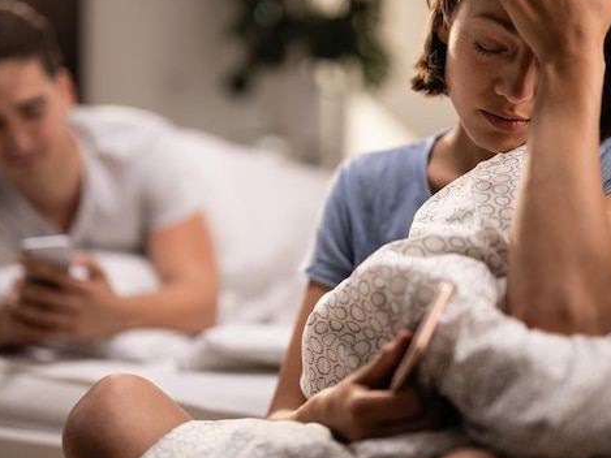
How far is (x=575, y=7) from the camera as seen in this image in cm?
79

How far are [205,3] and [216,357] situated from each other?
3504 millimetres

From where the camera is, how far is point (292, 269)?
2173 mm

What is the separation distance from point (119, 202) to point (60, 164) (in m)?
0.12

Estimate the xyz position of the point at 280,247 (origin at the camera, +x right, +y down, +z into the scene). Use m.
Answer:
(-0.05, 0.04, 2.17)

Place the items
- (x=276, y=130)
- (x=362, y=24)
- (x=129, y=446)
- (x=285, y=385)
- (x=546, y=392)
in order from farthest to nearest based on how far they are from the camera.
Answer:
(x=276, y=130) > (x=362, y=24) > (x=285, y=385) > (x=129, y=446) > (x=546, y=392)

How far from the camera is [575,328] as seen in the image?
0.76m

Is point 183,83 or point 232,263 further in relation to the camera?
point 183,83

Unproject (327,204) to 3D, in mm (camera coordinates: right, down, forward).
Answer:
(24, -27, 1202)

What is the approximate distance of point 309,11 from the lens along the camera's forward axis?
418 cm

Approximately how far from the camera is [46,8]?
3842 millimetres

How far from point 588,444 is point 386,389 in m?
0.14

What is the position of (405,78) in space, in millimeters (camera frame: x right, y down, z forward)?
(444, -667, 4839)

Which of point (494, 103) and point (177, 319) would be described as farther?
point (177, 319)

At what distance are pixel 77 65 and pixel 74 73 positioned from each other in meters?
0.04

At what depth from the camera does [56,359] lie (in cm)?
172

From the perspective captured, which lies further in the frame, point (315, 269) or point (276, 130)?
point (276, 130)

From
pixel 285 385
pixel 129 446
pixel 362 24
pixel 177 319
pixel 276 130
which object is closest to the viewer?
pixel 129 446

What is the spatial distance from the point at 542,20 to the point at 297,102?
4059 mm

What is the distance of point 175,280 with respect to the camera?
1.88 m

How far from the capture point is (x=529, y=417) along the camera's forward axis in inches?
27.5

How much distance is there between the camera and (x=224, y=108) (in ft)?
16.4

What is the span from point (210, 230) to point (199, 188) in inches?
4.6
